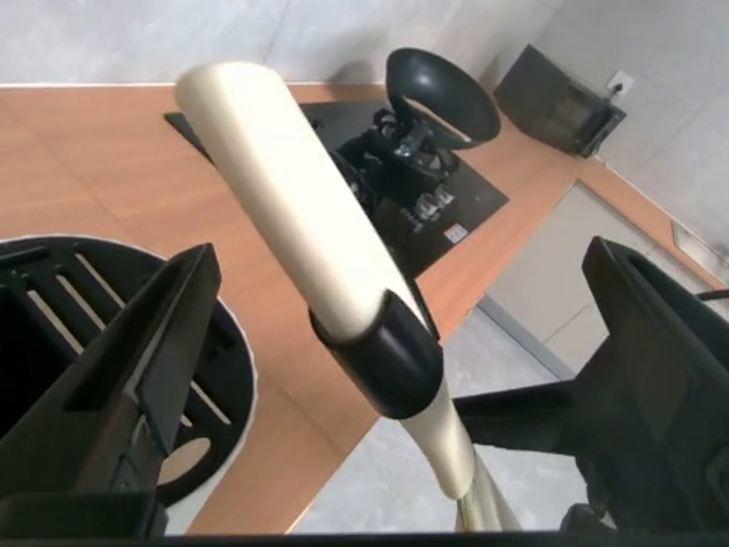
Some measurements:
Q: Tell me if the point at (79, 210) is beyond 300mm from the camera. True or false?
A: True.
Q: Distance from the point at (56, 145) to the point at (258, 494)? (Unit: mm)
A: 439mm.
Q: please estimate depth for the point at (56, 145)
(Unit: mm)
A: 546mm.
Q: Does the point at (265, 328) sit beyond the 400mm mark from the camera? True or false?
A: True.
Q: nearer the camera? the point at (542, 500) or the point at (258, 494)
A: The point at (258, 494).
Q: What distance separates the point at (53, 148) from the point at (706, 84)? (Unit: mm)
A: 1973mm.
